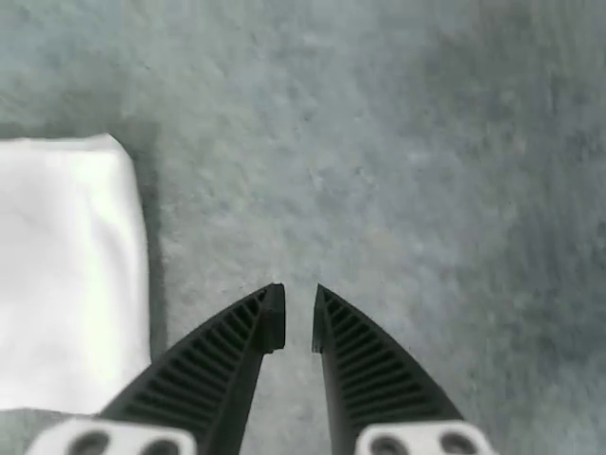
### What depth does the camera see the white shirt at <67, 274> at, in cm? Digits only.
25.5

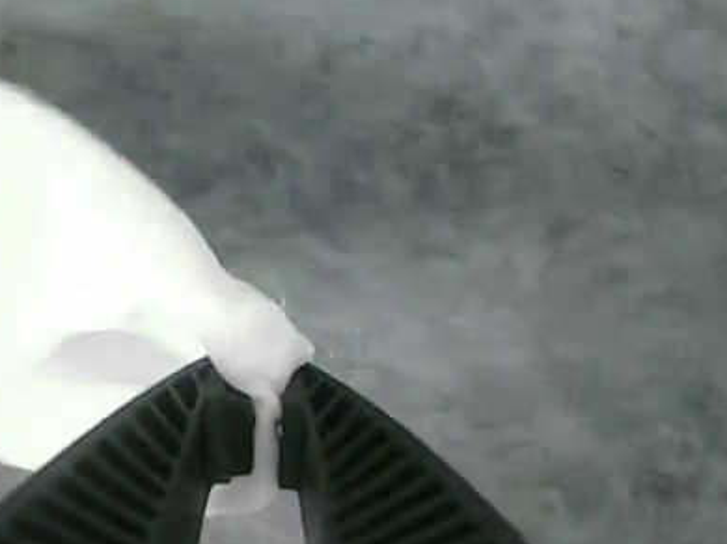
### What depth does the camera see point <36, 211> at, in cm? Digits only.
15.6

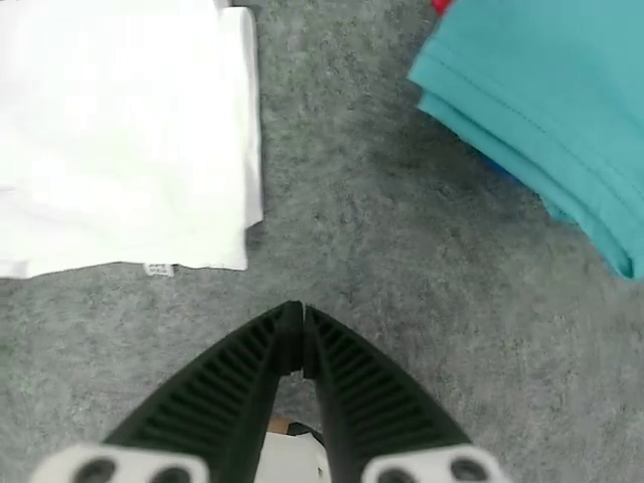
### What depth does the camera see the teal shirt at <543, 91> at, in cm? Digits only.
18.5

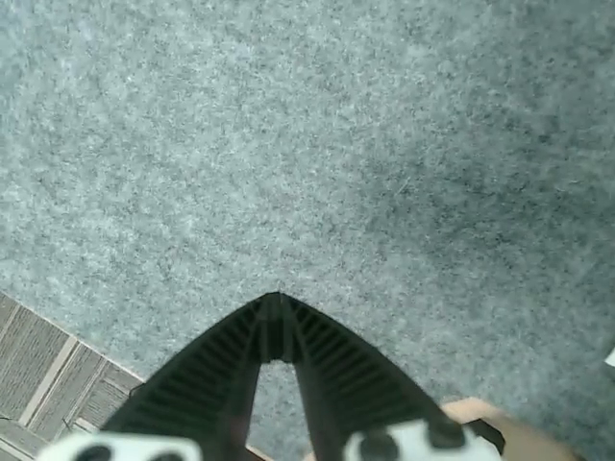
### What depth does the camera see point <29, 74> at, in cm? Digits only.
17.8

